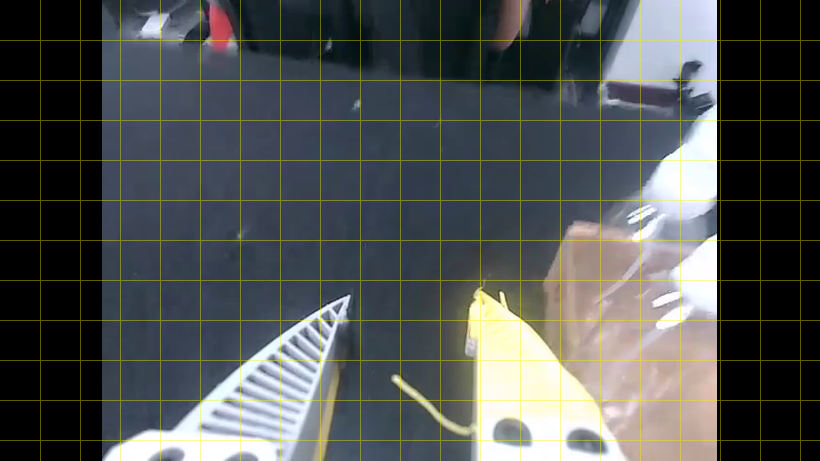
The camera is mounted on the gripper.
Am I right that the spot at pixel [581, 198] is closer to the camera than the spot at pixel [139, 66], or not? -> Yes.
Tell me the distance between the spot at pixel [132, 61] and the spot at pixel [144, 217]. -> About 27.4 centimetres.
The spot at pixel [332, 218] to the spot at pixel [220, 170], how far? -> About 11.9 centimetres.
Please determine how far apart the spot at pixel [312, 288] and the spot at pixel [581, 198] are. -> About 23.0 centimetres.
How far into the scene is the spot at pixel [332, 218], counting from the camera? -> About 34.5 centimetres.
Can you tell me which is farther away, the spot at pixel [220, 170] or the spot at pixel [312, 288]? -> The spot at pixel [220, 170].
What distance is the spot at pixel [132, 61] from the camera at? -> About 51.0 centimetres.
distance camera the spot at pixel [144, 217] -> About 34.7 centimetres.
